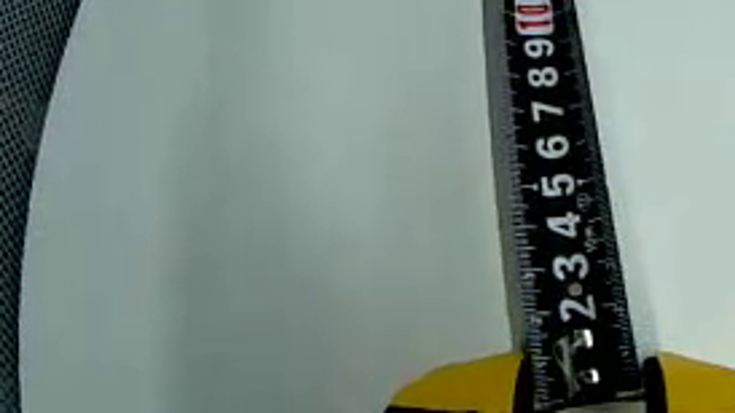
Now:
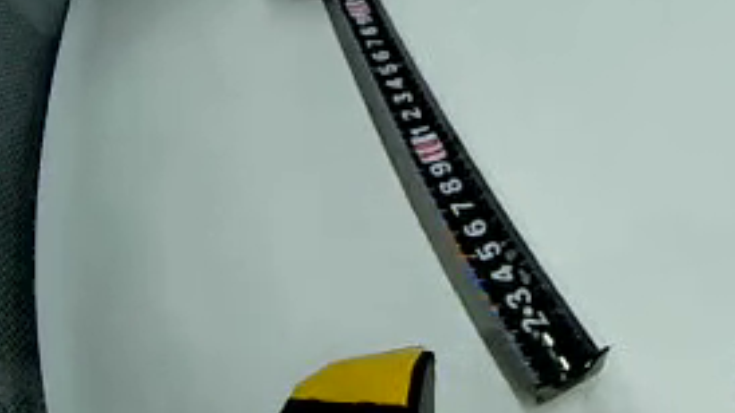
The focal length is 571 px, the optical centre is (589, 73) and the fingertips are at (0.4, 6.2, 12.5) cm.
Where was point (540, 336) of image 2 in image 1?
[577, 332]
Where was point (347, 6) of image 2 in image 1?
out of view
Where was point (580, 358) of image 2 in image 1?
[614, 381]
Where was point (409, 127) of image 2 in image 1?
out of view
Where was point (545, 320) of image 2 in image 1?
[593, 312]
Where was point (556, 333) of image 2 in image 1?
[600, 335]
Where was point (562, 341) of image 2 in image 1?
[603, 348]
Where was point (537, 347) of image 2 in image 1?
[562, 347]
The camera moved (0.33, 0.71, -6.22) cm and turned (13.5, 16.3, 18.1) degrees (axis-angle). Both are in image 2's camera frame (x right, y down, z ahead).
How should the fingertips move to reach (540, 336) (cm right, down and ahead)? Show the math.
In image 1: (577, 332)
Lens distortion: noticeable, but triangulation still works here
With the camera's turn undone = (577, 332) rotated by (-13.5, -16.3, -18.1) degrees = (519, 543)
Parallax in y = 543 - 336 = 207 px
Pixels from centre = 543 - 73 = 470 px
Depth = (focal length × move down - pixels from centre × move ahead) / parallax = (571 × 0.71 - 470 × (-6.22)) / 207 = (405.41 - (-2923.4)) / 207 = 3328.81 / 207 = 16.1 cm
Right of the camera ≈ -1.5 cm
Down from the camera ≈ 8.1 cm
Offset = (right, down, depth) - fingertips = (-1.5, 8.1, 16.1) - (0.4, 6.2, 12.5) = (-1.9, 1.9, 3.6) cm
Between the fingers? no
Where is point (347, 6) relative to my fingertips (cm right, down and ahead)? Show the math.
In image 1: out of view, so can't triangulate
Depth by eye ≈ 26.6 cm
Right of the camera ≈ -12.1 cm
Down from the camera ≈ -3.4 cm
Offset = (right, down, depth) - fingertips = (-12.1, -3.4, 26.6) - (0.4, 6.2, 12.5) = (-12.5, -9.6, 14.1) cm
Between the fingers? no
